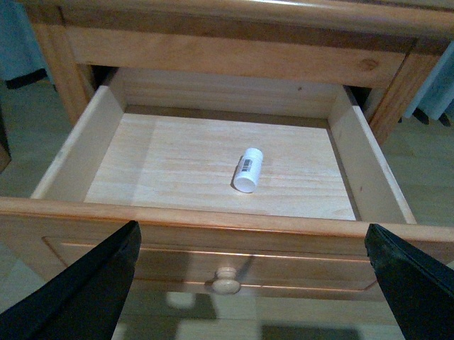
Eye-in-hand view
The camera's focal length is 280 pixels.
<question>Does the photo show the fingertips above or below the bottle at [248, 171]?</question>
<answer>below</answer>
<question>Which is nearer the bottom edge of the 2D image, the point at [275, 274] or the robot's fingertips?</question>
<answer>the point at [275, 274]</answer>
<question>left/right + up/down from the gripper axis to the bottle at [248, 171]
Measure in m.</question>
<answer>right: 0.018m, down: 0.101m</answer>
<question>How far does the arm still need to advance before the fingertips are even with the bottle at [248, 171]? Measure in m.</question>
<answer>approximately 0.226m</answer>
